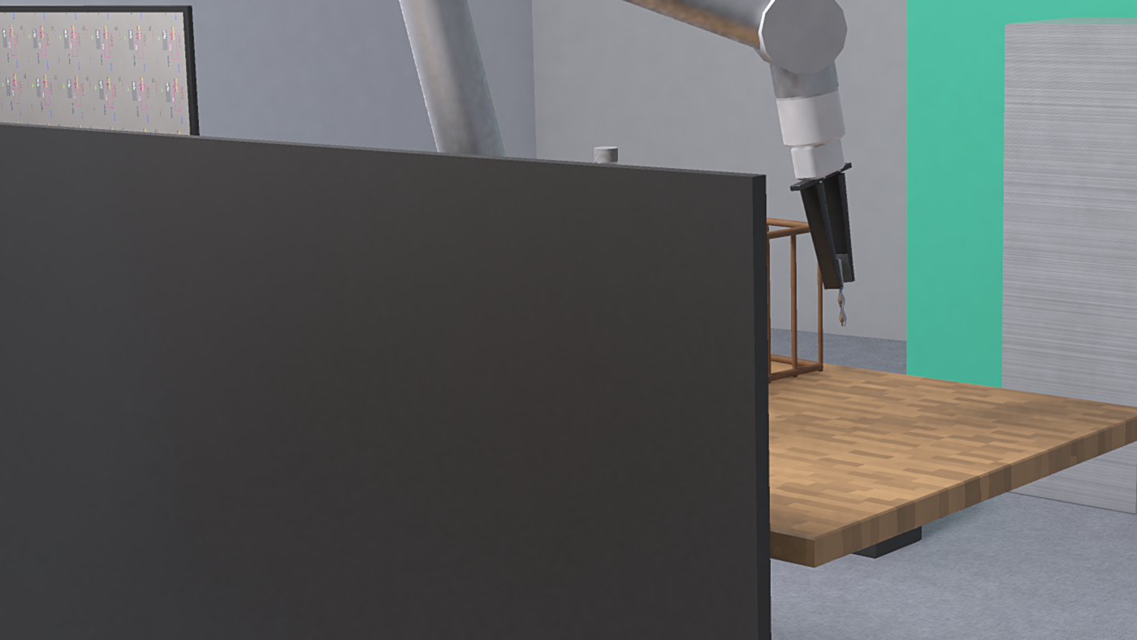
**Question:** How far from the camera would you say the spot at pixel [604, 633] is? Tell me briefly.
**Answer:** Estimated at 2.07 meters.

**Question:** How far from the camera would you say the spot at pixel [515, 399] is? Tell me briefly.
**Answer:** Estimated at 2.11 meters.

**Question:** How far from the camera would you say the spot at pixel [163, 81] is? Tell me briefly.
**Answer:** Estimated at 2.75 meters.

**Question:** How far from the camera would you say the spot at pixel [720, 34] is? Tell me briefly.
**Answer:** Estimated at 2.33 meters.

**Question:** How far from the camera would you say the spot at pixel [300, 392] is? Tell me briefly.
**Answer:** Estimated at 2.33 meters.

